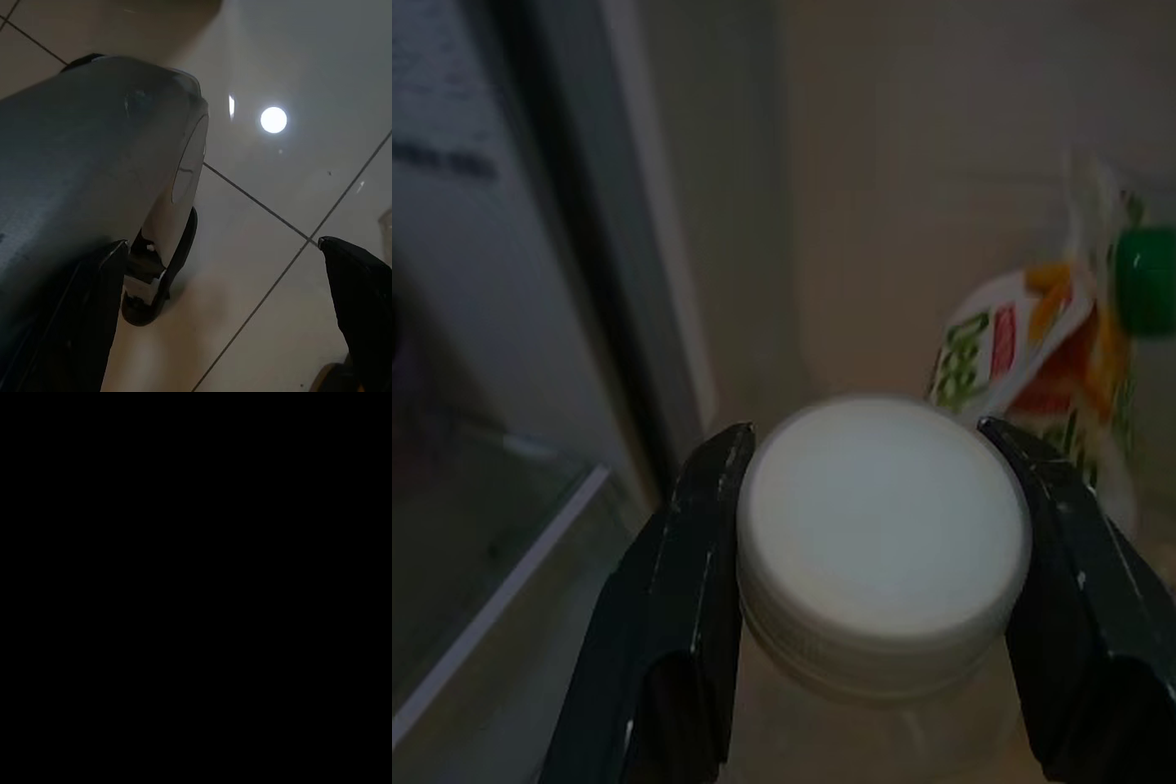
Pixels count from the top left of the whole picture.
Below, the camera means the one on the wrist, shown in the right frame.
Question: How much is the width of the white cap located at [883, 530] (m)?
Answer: 0.034 meters.

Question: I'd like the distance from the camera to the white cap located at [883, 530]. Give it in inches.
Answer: 3.1 inches.

